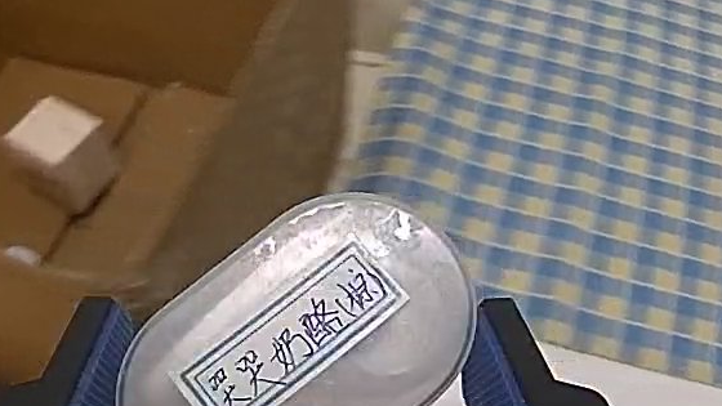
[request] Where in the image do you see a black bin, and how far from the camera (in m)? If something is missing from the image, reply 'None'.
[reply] None
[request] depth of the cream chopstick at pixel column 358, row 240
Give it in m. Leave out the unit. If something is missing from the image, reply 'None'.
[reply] None
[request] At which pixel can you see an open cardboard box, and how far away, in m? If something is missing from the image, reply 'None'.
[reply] column 27, row 9, 0.568 m
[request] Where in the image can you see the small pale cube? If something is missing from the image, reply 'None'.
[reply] column 53, row 138
